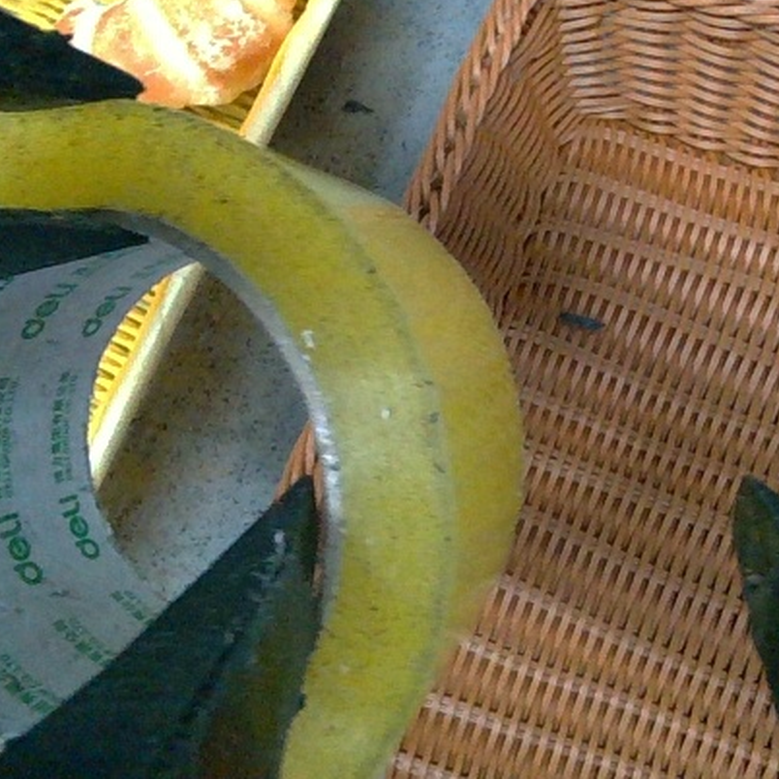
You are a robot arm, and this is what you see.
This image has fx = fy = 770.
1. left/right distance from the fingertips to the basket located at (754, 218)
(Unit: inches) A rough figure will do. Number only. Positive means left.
-4
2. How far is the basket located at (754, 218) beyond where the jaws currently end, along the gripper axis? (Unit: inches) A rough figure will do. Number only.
8
